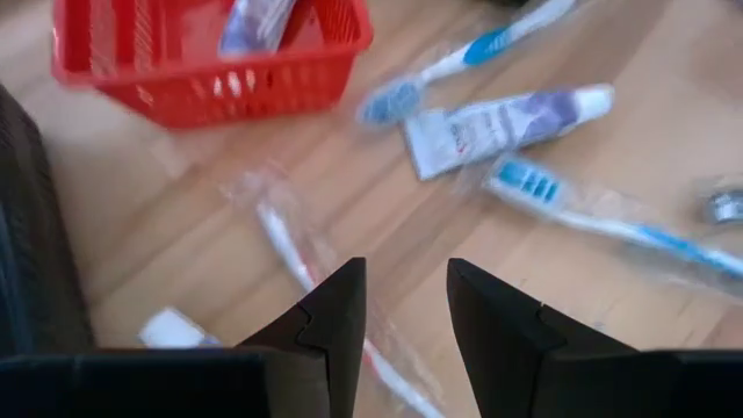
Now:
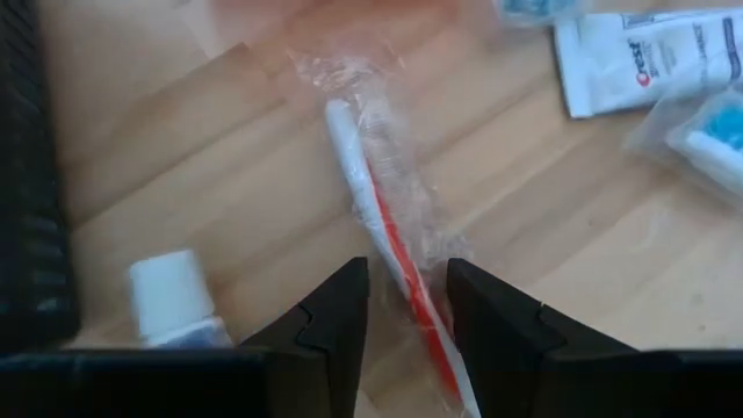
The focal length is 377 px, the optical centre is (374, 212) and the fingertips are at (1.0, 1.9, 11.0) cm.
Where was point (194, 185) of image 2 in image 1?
[171, 267]
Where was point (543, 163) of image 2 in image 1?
[408, 213]
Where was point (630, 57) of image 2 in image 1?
[451, 135]
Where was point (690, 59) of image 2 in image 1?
[484, 133]
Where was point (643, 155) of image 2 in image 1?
[470, 197]
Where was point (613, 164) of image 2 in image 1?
[453, 206]
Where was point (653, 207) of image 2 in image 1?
[482, 230]
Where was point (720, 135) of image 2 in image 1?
[507, 179]
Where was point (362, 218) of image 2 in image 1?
[293, 269]
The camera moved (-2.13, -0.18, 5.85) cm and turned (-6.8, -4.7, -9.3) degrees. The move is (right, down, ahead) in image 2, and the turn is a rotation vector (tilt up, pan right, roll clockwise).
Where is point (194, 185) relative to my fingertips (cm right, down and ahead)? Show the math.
In image 1: (171, 267)
Lens distortion: small, but the shift is too small to rely on once the turn is undone
Estimated depth: about 11.1 cm
Right of the camera = (x - centre x) * depth / focal length = (194 - 374) * 11.1 / 377 = -5.3 cm
Down from the camera = (y - centre y) * depth / focal length = (185 - 212) * 11.1 / 377 = -0.8 cm
From the fingertips = (right, down, depth) - fingertips = (-5.3, -0.8, 11.1) - (1.0, 1.9, 11.0) = (-6.3, -2.7, 0.1) cm
Between the fingers? no
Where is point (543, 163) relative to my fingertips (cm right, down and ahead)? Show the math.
In image 1: (408, 213)
Lens distortion: small
Without the rotation = (408, 213) rotated by (6.8, 4.7, 9.3) degrees = (443, 176)
Parallax in x = 443 - 543 = -100 px
Pixels from centre = 443 - 374 = 69 px
Depth = (focal length * move right - pixels from centre * move ahead) / parallax = (377 * (-2.13) - 69 * 5.85) / (-100) = (-803.01 - 403.65) / (-100) = -1206.66 / (-100) = 12.1 cm
Right of the camera = (x - centre x) * depth / focal length = (543 - 374) * 12.1 / 377 = 5.4 cm
Down from the camera = (y - centre y) * depth / focal length = (163 - 212) * 12.1 / 377 = -1.6 cm
From the fingertips = (right, down, depth) - fingertips = (5.4, -1.6, 12.1) - (1.0, 1.9, 11.0) = (4.4, -3.5, 1.1) cm
Between the fingers? no
